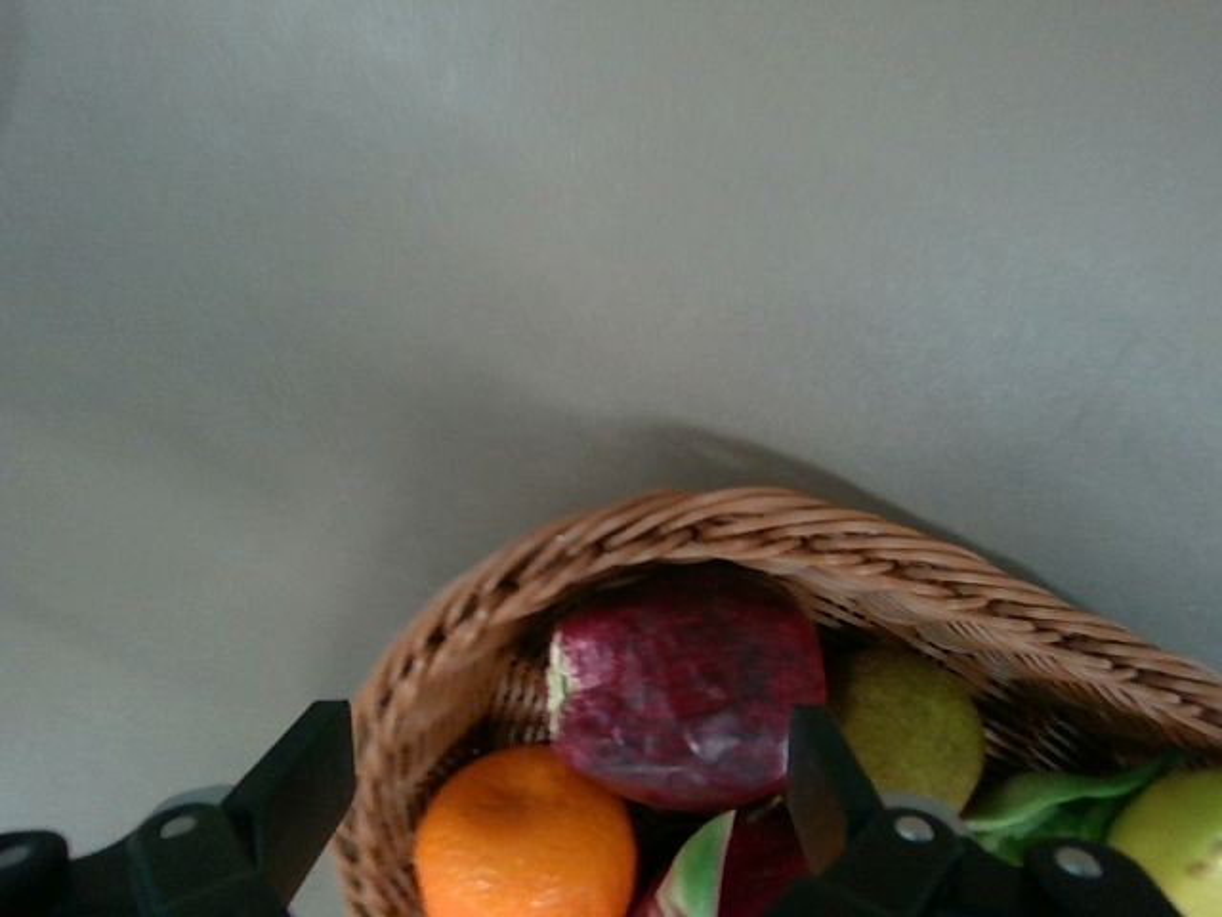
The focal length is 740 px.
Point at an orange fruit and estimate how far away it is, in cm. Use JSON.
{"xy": [520, 839], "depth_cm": 22.1}
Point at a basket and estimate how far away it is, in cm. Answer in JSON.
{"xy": [1075, 696], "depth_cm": 24.0}
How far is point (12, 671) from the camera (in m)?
0.301
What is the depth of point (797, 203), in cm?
23.2
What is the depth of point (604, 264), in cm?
24.2
